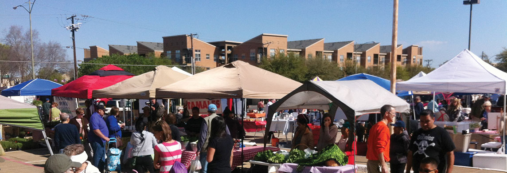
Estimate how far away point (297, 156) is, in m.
7.059
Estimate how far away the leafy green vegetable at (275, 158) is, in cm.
723.0
